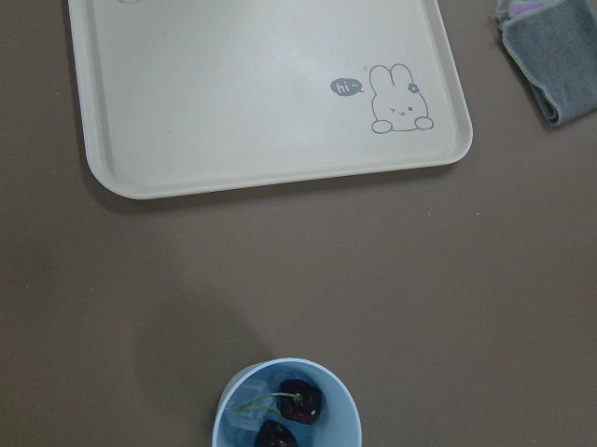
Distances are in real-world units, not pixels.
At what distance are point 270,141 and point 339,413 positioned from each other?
19.8 centimetres

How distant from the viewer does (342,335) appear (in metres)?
0.318

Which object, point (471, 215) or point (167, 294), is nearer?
point (167, 294)

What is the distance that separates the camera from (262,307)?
12.08 inches

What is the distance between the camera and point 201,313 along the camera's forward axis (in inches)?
11.62

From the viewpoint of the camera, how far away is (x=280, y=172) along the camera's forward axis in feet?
1.085

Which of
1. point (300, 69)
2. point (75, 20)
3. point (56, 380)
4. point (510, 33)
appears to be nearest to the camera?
point (56, 380)

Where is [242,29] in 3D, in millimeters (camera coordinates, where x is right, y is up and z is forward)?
(-46, 159, 349)

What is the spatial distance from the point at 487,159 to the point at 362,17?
0.553 feet

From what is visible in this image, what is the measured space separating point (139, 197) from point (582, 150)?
0.407 metres

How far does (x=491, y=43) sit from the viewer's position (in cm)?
41.8

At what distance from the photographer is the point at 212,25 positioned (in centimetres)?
34.2

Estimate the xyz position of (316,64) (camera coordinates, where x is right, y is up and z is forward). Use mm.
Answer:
(15, 134, 360)

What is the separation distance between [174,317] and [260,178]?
116 millimetres

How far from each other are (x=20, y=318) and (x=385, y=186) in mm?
273

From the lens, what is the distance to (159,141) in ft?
1.022

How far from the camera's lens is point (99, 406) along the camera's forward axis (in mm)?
268

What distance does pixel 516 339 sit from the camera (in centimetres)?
35.5

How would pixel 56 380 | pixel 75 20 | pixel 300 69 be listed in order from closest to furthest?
pixel 56 380 → pixel 75 20 → pixel 300 69

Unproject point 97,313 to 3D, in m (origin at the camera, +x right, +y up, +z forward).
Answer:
(-0.129, -0.056, 0.278)

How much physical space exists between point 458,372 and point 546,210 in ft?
0.565

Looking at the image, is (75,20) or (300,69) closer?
(75,20)

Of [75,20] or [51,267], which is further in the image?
[75,20]
